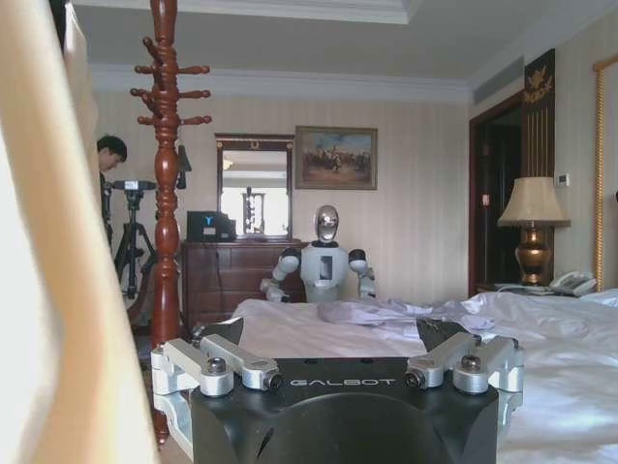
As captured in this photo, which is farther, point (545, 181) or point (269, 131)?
point (269, 131)

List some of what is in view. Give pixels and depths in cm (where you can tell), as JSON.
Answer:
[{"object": "gilt-framed painting", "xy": [335, 157], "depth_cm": 374.6}, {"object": "framed mirror", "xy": [254, 183]}, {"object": "telephone", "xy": [572, 283], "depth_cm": 221.2}, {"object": "dark wooden dresser", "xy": [217, 277], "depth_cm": 315.7}, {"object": "brass lamp", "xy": [532, 228], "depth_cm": 254.4}]

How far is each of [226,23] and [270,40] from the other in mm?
388

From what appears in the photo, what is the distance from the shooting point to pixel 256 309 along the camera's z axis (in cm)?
156.3

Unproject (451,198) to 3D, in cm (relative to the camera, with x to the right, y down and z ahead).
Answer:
(145.2, -34.3, 386.0)

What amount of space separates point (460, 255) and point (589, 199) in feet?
5.12

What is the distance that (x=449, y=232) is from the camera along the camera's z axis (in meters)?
3.86

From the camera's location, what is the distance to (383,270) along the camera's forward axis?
3.81 meters

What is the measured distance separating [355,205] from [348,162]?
43.4 cm

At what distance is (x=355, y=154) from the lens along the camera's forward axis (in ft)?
12.35

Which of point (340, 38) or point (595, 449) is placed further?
point (340, 38)

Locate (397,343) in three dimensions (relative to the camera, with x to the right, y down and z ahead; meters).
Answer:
(0.269, 0.338, 1.147)

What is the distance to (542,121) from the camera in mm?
2786

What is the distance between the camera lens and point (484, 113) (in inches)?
140.26

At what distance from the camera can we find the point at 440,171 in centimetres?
385.2

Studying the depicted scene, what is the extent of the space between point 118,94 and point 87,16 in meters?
0.89

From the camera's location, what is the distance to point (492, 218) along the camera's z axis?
3.73m
